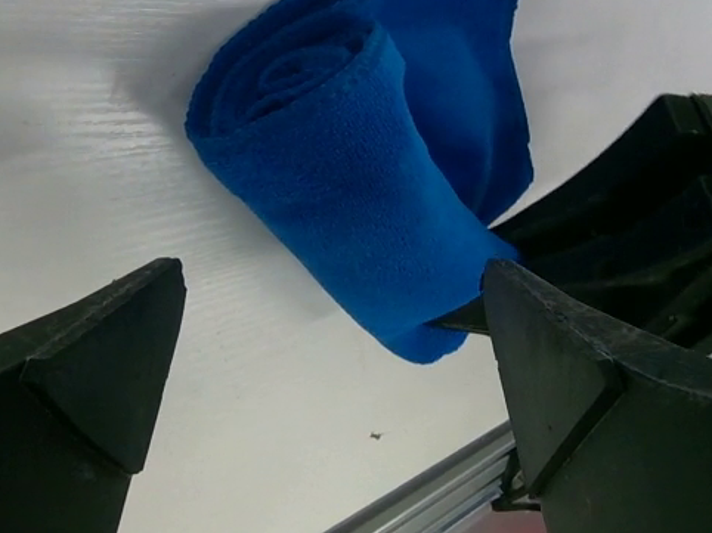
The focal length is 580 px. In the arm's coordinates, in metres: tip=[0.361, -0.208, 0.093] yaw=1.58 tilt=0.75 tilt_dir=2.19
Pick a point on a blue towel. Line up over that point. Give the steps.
Blue towel: at (359, 114)
Spot straight below the gripper: (244, 201)
Error right in the image ≈ 0.025 m
Error up in the image ≈ 0.031 m
Image right, in the arm's axes = (cos(yaw), sin(yaw)) = (cos(1.58), sin(1.58)) = (-0.009, 1.000)
Image up, in the arm's axes = (-sin(yaw), cos(yaw)) = (-1.000, -0.009)
Move = error right × image right + error up × image up = 0.025 × (-0.009, 1.000) + 0.031 × (-1.000, -0.009) = (-0.031, 0.025) m
Goal = tip + move = (0.361, -0.208) + (-0.031, 0.025) = (0.330, -0.183) m
Length of the move = √((-0.031)² + 0.025²) = 0.040 m
Lined up to begin with (within 0.02 m)? 0.040 ≥ 0.02, so no
